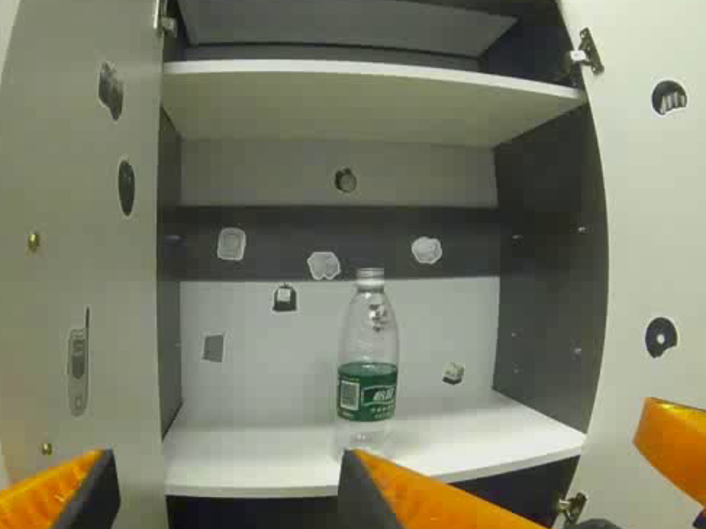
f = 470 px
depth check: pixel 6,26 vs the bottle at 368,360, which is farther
The bottle at 368,360 is farther.
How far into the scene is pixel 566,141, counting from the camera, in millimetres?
Approximately 526 mm.
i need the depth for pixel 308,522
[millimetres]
It's roughly 561 mm from the lens.
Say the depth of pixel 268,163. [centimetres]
Looks like 61.9 cm.
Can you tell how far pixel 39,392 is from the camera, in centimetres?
13.7 cm.
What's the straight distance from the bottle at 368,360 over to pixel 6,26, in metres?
0.404 m
